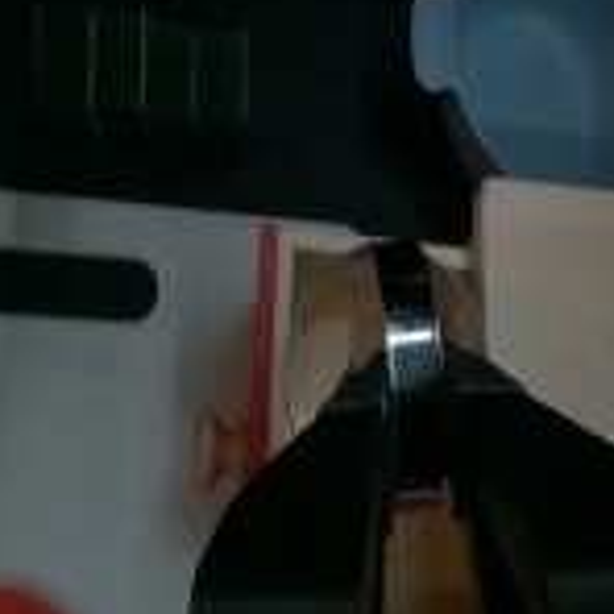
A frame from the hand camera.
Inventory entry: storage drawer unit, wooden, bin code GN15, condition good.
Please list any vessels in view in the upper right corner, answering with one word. Bowl
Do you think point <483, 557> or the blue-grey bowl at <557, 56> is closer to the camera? Point <483, 557> is nearer the lens.
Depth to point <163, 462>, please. I'd say 298 mm.
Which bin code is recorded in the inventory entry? The recorded bin code is GN15.
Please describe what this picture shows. A dark gripper is positioned over an open wooden drawer with a red front and a round knob, with a blue-grey bowl and a dark green segmented object in the background.
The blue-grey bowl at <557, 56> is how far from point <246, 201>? It's about 184 mm.
